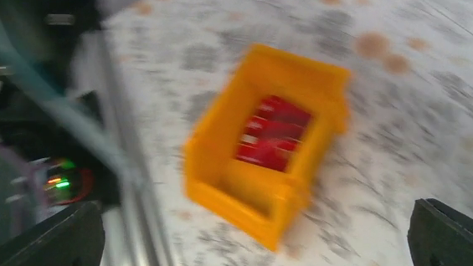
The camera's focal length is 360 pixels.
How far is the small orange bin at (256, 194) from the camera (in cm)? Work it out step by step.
Physical size ~ 18.4 cm
Opposite edges: (219, 215), (318, 61)
Size in pixels = sqrt((318 - 219)**2 + (215 - 61)**2) = 183 px
Distance = focal length * physical size / size in pixels = 360 * 18.4 / 183 = 36.2 cm
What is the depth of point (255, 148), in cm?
40.1
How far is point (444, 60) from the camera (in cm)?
40.5
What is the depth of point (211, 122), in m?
0.374
